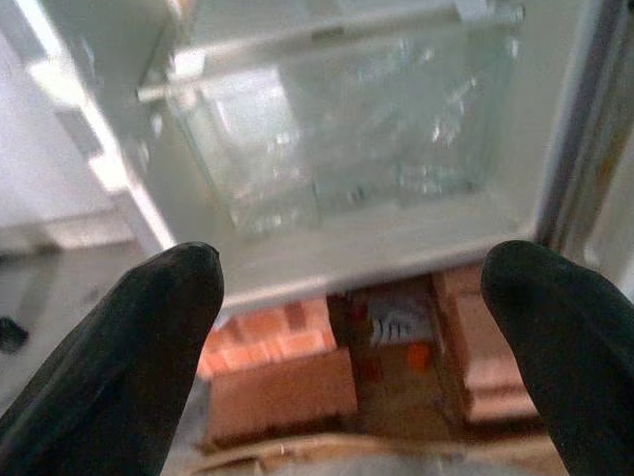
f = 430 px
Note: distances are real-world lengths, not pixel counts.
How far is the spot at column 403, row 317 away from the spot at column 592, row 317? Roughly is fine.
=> It's about 65 centimetres.
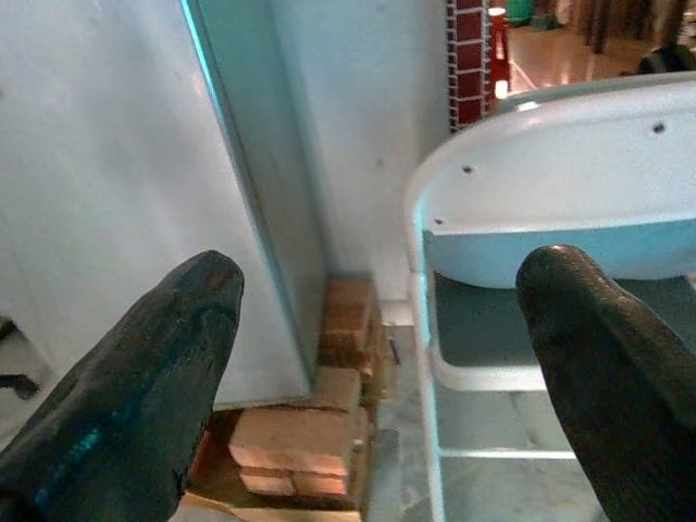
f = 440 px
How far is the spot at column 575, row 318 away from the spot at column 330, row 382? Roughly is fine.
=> It's about 80 centimetres.
